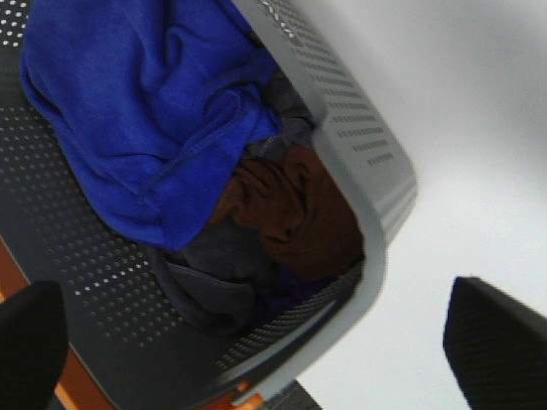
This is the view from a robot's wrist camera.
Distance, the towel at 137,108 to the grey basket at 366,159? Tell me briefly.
My estimate is 21.5 cm.
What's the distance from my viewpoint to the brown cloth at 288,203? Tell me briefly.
Looks like 40.1 cm.
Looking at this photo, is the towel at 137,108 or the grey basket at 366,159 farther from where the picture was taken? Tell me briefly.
Farther: the towel
